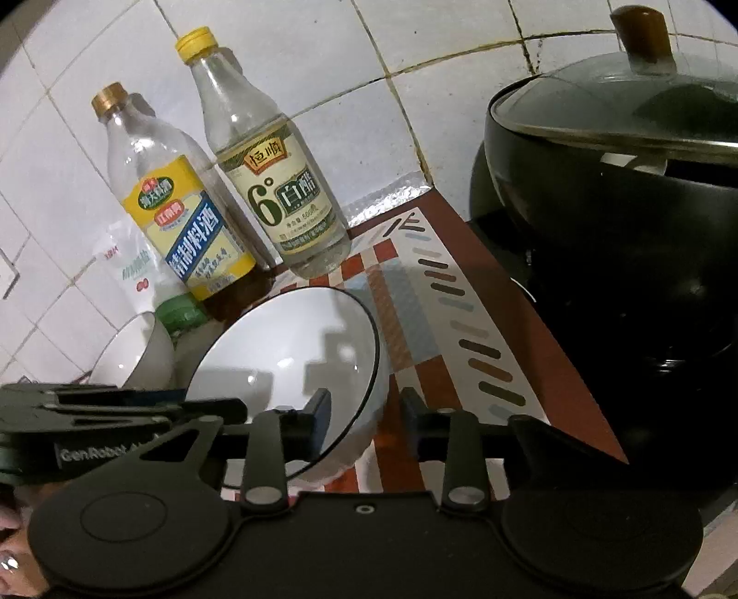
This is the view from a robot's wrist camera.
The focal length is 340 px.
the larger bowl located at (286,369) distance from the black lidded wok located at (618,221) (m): 0.20
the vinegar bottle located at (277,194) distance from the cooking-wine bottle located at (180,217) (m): 0.09
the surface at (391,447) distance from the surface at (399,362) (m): 0.06
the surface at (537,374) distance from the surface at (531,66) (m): 0.32
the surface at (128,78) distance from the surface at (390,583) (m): 0.39
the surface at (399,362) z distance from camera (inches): 8
